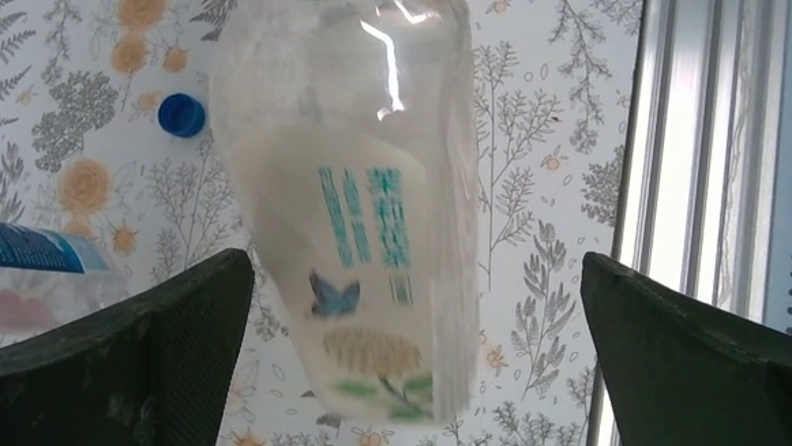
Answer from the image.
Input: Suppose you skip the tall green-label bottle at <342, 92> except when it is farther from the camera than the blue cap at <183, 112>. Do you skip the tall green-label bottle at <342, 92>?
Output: yes
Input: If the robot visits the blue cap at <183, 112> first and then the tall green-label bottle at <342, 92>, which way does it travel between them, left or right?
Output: right
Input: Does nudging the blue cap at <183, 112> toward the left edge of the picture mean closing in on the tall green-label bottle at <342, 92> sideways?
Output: no
